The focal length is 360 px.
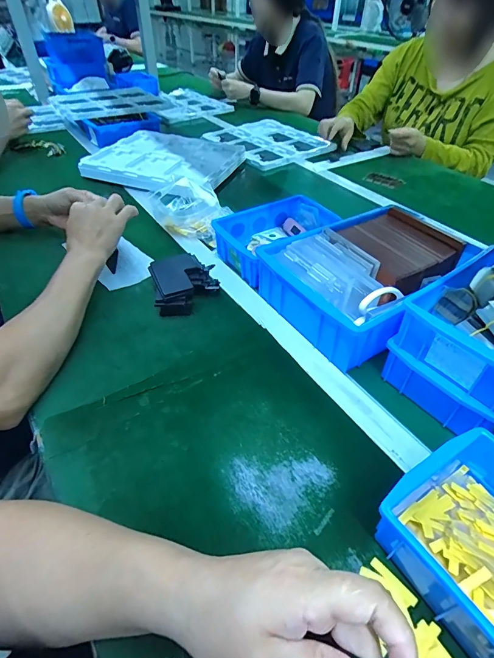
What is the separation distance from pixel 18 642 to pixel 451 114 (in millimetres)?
1445

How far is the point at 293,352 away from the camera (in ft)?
1.609

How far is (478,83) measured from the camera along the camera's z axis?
1.050 meters

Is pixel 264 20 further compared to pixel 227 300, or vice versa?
pixel 264 20

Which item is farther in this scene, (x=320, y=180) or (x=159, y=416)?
(x=320, y=180)

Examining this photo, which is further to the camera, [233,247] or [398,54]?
[398,54]

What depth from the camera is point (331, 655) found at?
0.584ft

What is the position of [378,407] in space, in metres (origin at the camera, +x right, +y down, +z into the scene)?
(0.154, 0.092, 0.423)

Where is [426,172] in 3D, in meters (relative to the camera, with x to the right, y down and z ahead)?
(0.501, -0.438, 1.015)

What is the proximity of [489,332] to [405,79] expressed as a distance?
1.189 metres

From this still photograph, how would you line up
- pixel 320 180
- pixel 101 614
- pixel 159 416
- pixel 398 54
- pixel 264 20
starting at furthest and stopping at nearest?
pixel 264 20 → pixel 398 54 → pixel 320 180 → pixel 159 416 → pixel 101 614

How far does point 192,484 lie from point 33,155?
112.1 centimetres

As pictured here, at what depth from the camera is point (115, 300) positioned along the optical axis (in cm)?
56.1

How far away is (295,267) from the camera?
19.78 inches

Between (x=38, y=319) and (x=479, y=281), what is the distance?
0.494 meters

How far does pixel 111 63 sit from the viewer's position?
1749 millimetres

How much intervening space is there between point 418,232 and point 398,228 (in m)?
0.034

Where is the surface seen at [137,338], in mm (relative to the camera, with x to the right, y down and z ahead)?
(-152, 13, 502)

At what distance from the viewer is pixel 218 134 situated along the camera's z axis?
1.174 m

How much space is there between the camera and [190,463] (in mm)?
366

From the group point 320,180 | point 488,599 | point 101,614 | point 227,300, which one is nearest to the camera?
point 101,614

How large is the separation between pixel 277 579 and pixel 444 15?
1.418m

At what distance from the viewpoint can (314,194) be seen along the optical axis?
109.6 cm
